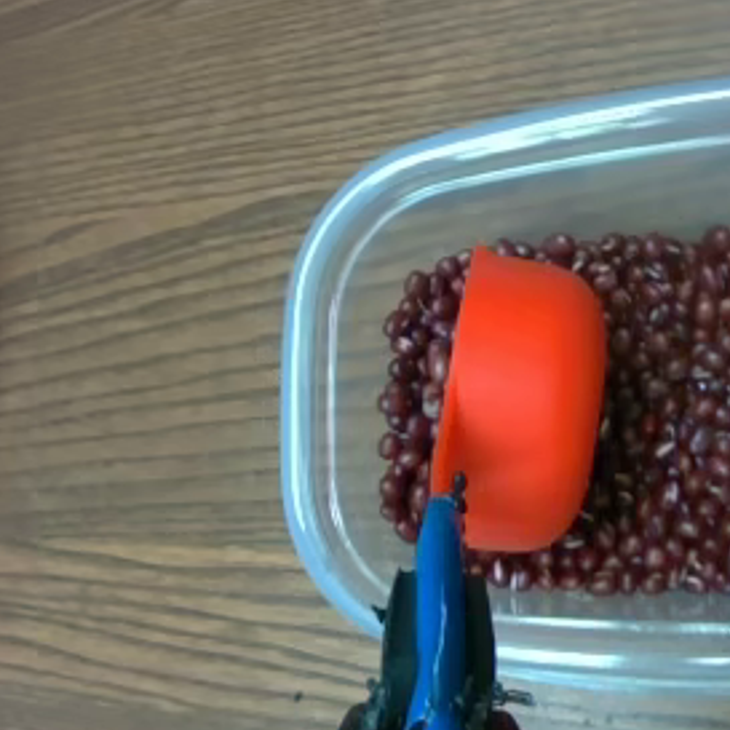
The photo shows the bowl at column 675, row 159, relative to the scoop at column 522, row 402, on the right.
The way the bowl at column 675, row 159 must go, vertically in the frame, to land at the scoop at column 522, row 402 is down.
